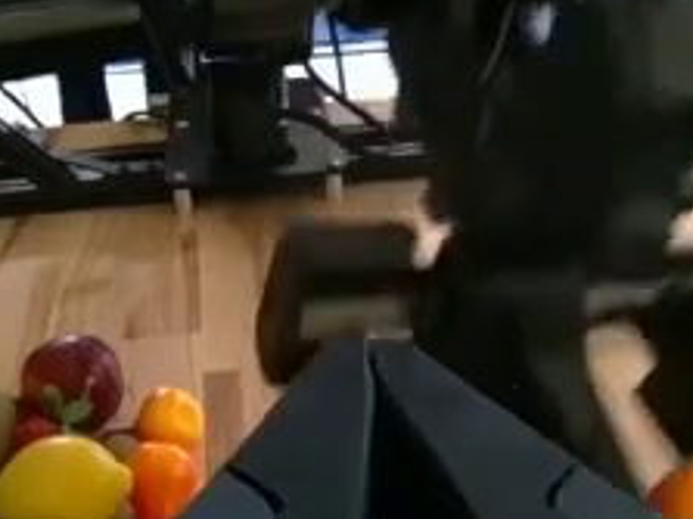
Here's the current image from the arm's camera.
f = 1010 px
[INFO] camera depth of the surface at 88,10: 95.2cm
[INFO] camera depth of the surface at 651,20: 24.3cm
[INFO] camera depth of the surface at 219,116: 70.8cm
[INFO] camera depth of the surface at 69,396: 44.8cm
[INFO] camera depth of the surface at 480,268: 25.4cm
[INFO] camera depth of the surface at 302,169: 69.9cm
